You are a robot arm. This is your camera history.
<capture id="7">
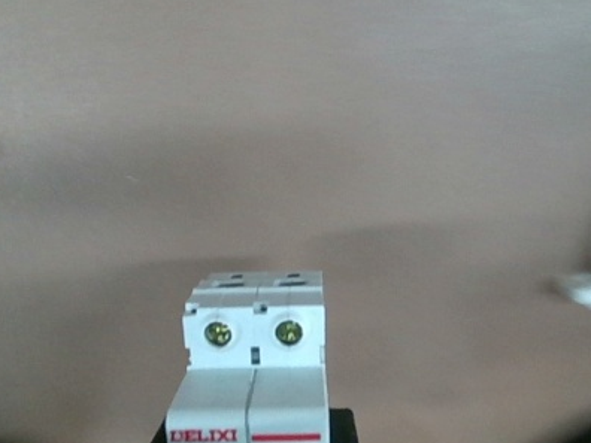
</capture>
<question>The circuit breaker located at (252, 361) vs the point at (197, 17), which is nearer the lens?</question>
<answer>circuit breaker located at (252, 361)</answer>
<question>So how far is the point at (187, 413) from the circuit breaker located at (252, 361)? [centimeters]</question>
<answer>2.3</answer>
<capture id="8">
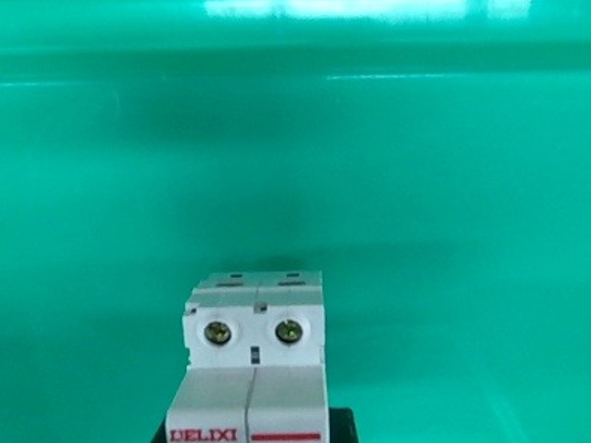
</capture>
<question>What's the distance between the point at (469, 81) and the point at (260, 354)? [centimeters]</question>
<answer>10.6</answer>
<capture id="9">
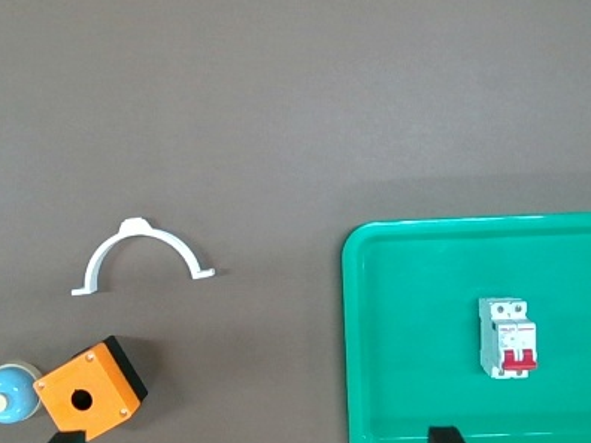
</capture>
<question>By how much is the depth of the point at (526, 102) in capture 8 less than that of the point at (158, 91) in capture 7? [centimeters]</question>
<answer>4.5</answer>
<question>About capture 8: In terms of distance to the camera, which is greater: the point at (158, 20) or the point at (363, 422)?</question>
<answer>point at (363, 422)</answer>
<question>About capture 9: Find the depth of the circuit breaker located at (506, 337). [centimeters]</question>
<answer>54.3</answer>
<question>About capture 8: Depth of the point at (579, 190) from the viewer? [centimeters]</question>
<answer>19.1</answer>
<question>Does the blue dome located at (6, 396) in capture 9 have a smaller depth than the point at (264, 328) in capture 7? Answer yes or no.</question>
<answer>No</answer>
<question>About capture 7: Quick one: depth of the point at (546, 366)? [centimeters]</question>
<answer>24.7</answer>
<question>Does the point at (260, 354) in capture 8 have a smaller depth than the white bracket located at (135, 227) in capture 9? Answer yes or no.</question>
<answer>Yes</answer>
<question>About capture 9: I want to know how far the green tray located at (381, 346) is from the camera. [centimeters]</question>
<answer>61.4</answer>
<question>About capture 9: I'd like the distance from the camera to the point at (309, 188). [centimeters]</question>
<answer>61.0</answer>
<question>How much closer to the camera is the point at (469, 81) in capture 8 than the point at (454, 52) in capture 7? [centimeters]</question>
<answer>4.0</answer>
